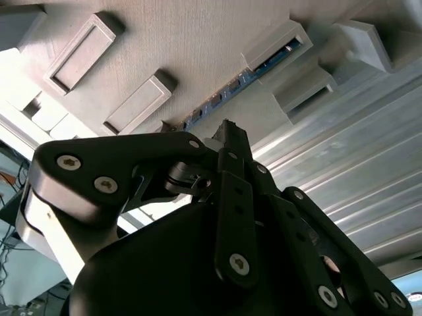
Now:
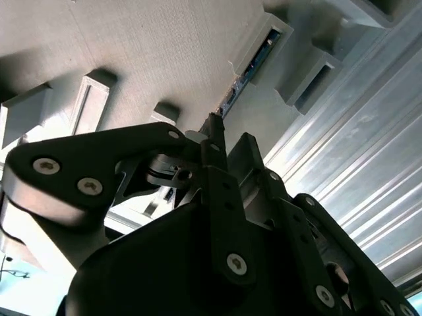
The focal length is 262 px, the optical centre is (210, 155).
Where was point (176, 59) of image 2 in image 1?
[192, 32]
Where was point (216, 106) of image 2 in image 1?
[215, 91]
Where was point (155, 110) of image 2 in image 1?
[154, 74]
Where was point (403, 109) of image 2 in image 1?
[366, 146]
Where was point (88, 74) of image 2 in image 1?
[96, 13]
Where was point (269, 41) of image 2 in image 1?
[288, 47]
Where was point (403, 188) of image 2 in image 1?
[342, 212]
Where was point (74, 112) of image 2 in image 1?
[66, 49]
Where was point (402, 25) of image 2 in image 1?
[390, 75]
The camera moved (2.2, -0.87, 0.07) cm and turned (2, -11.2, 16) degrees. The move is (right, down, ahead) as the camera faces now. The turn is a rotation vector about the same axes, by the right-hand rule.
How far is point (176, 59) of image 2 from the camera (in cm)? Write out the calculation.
In image 1: (192, 32)
Lens distortion: small
Corrected for the turn = (192, 32) rotated by (-2, 11.2, -16) degrees = (211, 46)
Parallax in x = 211 − 176 = 35 px
Pixels from centre = 211 − 210 = 1 px
Depth = (focal length × move right − pixels from centre × move ahead) ÷ parallax = (262 × 2.2 − 1 × 0.07) ÷ 35 = (576.4 − 0.07) ÷ 35 = 576.33 ÷ 35 = 16.5 cm
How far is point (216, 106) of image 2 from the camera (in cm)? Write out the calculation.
In image 1: (215, 91)
Lens distortion: small
Corrected for the turn = (215, 91) rotated by (-2, 11.2, -16) degrees = (249, 94)
Parallax in x = 249 − 216 = 33 px
Pixels from centre = 249 − 210 = 39 px
Depth = (focal length × move right − pixels from centre × move ahead) ÷ parallax = (262 × 2.2 − 39 × 0.07) ÷ 33 = (576.4 − 2.73) ÷ 33 = 573.67 ÷ 33 = 17.4 cm
